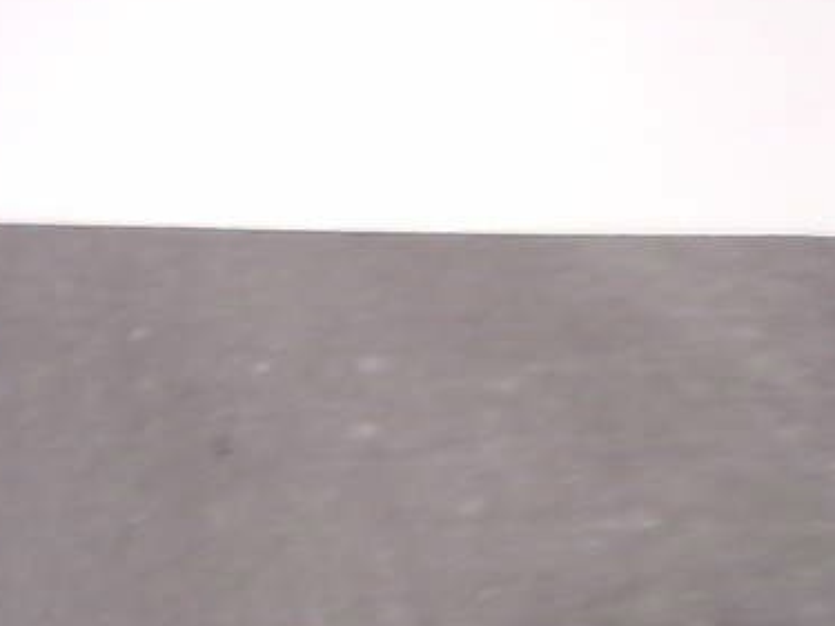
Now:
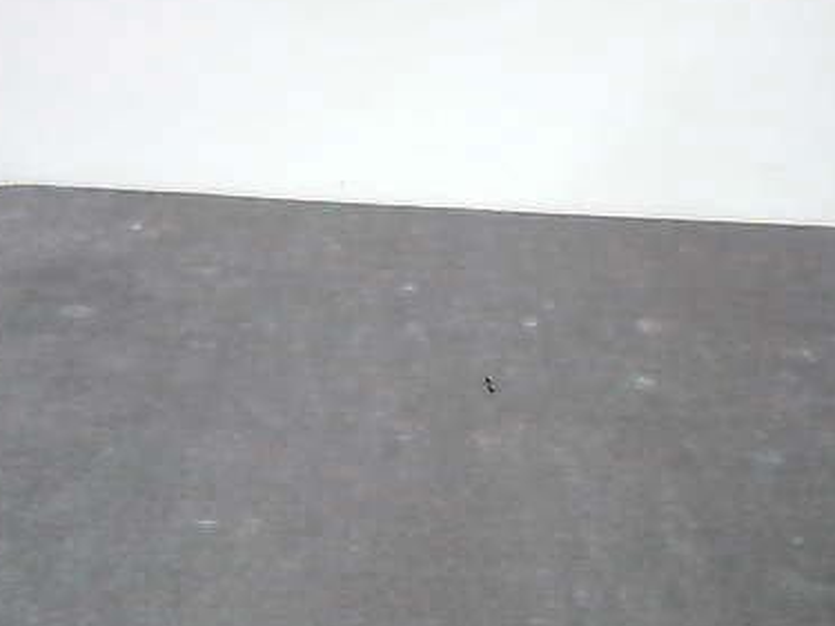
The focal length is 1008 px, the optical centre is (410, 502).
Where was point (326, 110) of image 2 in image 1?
[43, 136]
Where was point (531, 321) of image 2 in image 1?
[262, 366]
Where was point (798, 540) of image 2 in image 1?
[489, 592]
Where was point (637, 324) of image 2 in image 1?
[361, 362]
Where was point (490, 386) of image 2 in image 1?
[223, 448]
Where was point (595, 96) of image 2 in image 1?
[314, 122]
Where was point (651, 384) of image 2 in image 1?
[371, 433]
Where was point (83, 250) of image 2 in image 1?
out of view
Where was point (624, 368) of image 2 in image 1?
[348, 416]
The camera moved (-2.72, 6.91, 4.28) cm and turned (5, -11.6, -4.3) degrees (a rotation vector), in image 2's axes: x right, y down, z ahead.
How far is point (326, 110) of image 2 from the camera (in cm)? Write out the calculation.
Match in image 1: (43, 136)
Lens distortion: small
Without the rotation = (43, 136) rotated by (-5, 11.6, 4.3) degrees = (290, 231)
Disparity in y = 231 - 110 = 121 px
Pixels from centre = 231 - 502 = -271 px
Depth = (focal length · move down - pixels from centre · move ahead) / disparity = (1008 · 6.91 - (-271) · 4.28) / 121 = (6965.28 - (-1159.88)) / 121 = 8125.16 / 121 = 67.2 cm
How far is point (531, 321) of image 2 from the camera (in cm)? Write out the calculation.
Match in image 1: (262, 366)
Lens distortion: small
Without the rotation = (262, 366) rotated by (-5, 11.6, 4.3) degrees = (475, 453)
Disparity in y = 453 - 321 = 132 px
Pixels from centre = 453 - 502 = -49 px
Depth = (focal length · move down - pixels from centre · move ahead) / disparity = (1008 · 6.91 - (-49) · 4.28) / 132 = (6965.28 - (-209.72)) / 132 = 7175 / 132 = 54.4 cm
